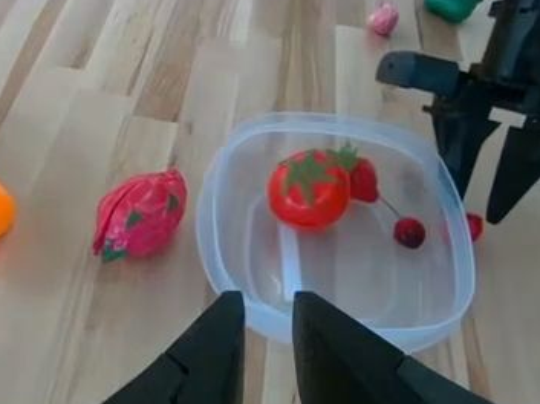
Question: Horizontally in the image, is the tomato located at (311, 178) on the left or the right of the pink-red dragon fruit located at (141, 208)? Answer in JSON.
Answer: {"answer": "right"}

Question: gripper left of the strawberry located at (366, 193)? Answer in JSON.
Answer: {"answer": true}

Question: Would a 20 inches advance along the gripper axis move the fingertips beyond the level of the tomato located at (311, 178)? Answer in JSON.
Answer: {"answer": true}

